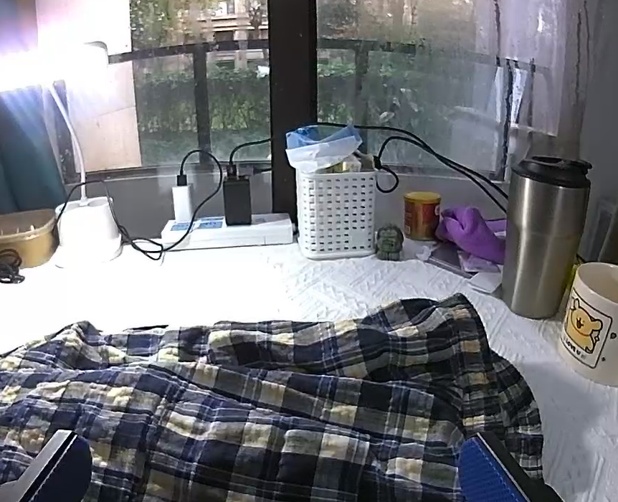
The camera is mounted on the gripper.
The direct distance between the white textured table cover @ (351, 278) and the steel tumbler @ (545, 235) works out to 23.3cm.
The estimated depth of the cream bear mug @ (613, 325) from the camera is 30.7cm.
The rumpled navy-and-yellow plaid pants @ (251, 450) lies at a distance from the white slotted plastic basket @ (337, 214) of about 37.0cm.
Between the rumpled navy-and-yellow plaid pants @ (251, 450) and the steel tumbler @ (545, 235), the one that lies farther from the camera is the steel tumbler.
